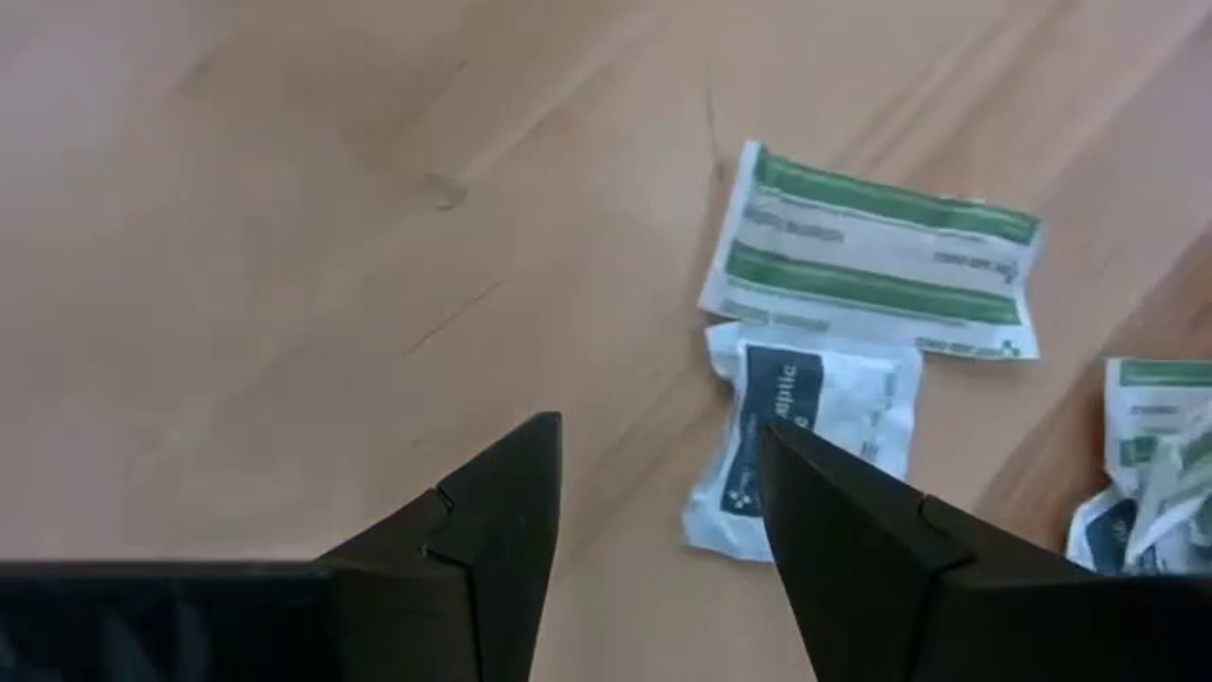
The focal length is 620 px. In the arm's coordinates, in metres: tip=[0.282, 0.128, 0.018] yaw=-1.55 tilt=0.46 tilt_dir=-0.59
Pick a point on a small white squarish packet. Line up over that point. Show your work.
Small white squarish packet: at (856, 396)
Spot straight below the gripper: (633, 440)
Offset right in the picture ≈ 0.053 m
Offset up in the picture ≈ 0.009 m
Picture right, in the arm's axes = (cos(yaw), sin(yaw)) = (cos(-1.55), sin(-1.55)) = (0.021, -1.000)
Picture up, in the arm's axes = (-sin(yaw), cos(yaw)) = (1.000, 0.021)
Move = offset right × picture right + offset up × picture up = 0.053 × (0.021, -1.000) + 0.009 × (1.000, 0.021) = (0.010, -0.053) m
Goal = tip + move = (0.282, 0.128) + (0.010, -0.053) = (0.292, 0.075) m
Distance to move = √(0.010² + (-0.053)²) = 0.054 m
Lined up already (within 0.02 m)? 0.054 ≥ 0.02, so no
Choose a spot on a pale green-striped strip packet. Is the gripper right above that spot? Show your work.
Pale green-striped strip packet: at (875, 260)
Spot straight below the gripper: (633, 440)
Offset right in the picture ≈ 0.058 m
Offset up in the picture ≈ 0.040 m
Picture right, in the arm's axes = (cos(yaw), sin(yaw)) = (cos(-1.55), sin(-1.55)) = (0.021, -1.000)
Picture up, in the arm's axes = (-sin(yaw), cos(yaw)) = (1.000, 0.021)
Move = offset right × picture right + offset up × picture up = 0.058 × (0.021, -1.000) + 0.040 × (1.000, 0.021) = (0.041, -0.057) m
Goal = tip + move = (0.282, 0.128) + (0.041, -0.057) = (0.323, 0.071) m
Distance to move = √(0.041² + (-0.057)²) = 0.070 m
Lined up (within 0.02 m)? 0.070 ≥ 0.02, so no
